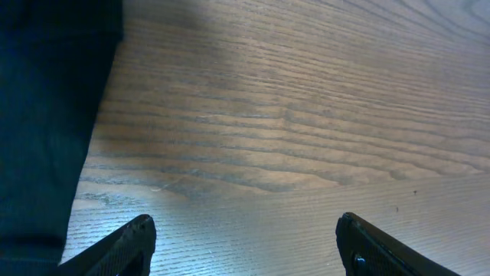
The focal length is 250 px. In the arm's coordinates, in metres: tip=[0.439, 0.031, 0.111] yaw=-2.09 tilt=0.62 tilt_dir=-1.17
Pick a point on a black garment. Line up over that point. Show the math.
Black garment: at (62, 34)
Spot straight below the gripper: (187, 182)
Gap right in the image ~ -0.087 m
Gap up in the image ~ 0.104 m
Image right, in the arm's axes = (cos(yaw), sin(yaw)) = (cos(-2.09), sin(-2.09)) = (-0.496, -0.868)
Image up, in the arm's axes = (-sin(yaw), cos(yaw)) = (0.868, -0.496)
Move = gap right * image right + gap up * image up = -0.087 * (-0.496, -0.868) + 0.104 * (0.868, -0.496) = (0.133, 0.024) m
New position = tip + move = (0.439, 0.031) + (0.133, 0.024) = (0.572, 0.055) m
Distance to move = sqrt(0.133**2 + 0.024**2) = 0.135 m
Lined up to begin with (within 0.02 m)? 0.135 >= 0.02, so no
